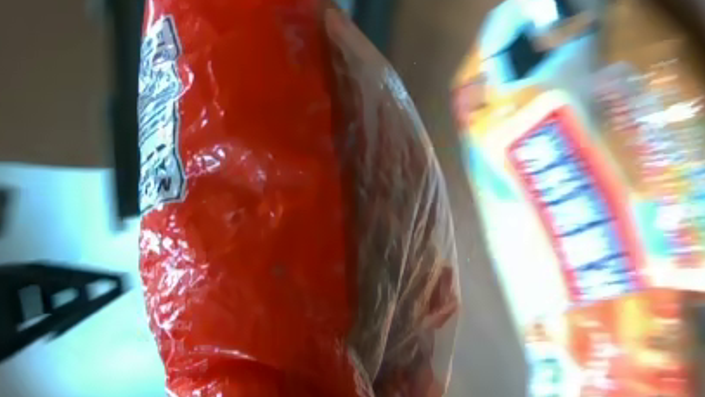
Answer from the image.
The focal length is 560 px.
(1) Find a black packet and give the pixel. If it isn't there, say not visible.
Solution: not visible
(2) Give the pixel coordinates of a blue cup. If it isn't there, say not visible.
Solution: not visible
(3) Find a packet and give the pixel. If it isn't there, say not visible.
Solution: (615, 269)
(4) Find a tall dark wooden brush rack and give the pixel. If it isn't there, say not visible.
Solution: not visible
